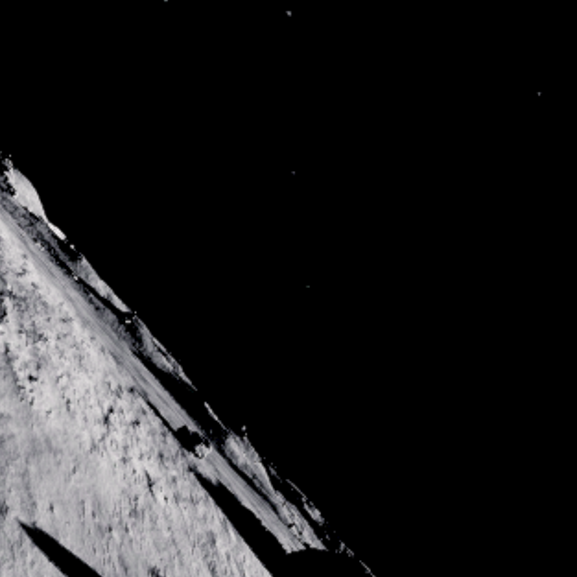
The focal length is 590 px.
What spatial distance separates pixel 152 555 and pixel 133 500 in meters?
2.38

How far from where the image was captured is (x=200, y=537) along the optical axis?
24.6m

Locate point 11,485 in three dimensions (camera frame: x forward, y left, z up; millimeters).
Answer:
(11389, 5895, -4182)

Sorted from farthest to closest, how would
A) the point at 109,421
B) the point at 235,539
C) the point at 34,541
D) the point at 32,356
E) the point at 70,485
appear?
1. the point at 235,539
2. the point at 109,421
3. the point at 32,356
4. the point at 70,485
5. the point at 34,541

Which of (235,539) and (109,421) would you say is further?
(235,539)

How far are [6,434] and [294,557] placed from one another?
4229 cm

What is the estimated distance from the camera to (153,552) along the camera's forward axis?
17.4 meters

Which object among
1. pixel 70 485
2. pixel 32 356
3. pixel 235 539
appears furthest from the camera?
pixel 235 539

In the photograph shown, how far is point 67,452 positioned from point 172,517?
814 cm

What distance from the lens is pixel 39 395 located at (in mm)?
16519

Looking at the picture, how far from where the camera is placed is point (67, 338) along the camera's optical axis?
2520 cm

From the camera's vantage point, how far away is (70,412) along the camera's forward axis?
18.3m

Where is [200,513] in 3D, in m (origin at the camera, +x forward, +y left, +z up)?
(27.34, 4.46, -11.10)

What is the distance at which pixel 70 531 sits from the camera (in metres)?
12.7

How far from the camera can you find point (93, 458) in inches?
692

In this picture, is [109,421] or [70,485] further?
[109,421]

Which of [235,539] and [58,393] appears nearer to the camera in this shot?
[58,393]

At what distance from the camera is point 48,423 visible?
51.9ft

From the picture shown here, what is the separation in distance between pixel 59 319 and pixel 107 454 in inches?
379

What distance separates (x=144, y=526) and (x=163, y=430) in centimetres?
1557

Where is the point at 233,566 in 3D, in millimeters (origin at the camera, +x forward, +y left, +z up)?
(27252, 2828, -13748)

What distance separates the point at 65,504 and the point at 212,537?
49.6 ft

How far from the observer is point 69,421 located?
1756 centimetres
